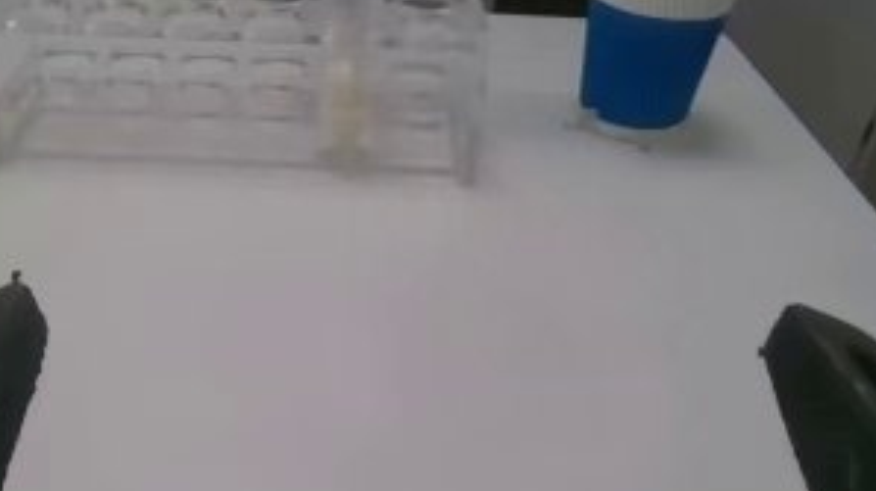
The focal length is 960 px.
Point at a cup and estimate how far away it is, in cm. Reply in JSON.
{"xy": [657, 10], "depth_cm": 46.4}
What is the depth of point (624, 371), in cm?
35.9
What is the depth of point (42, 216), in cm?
43.0
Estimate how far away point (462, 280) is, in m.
0.401
